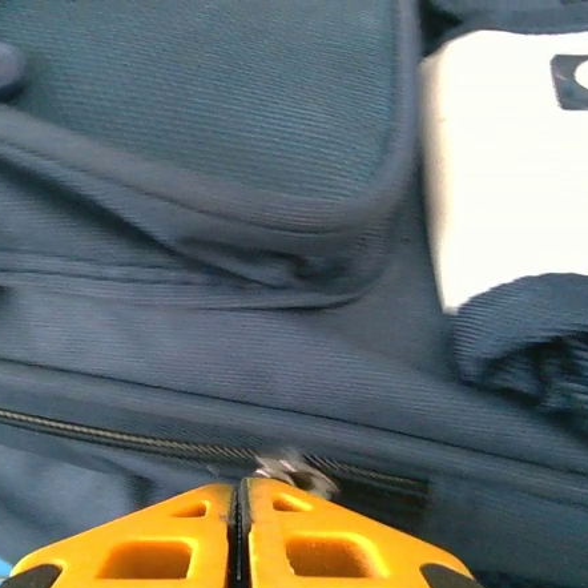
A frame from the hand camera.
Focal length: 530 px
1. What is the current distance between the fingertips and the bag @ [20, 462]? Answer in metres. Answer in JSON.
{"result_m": 0.069}
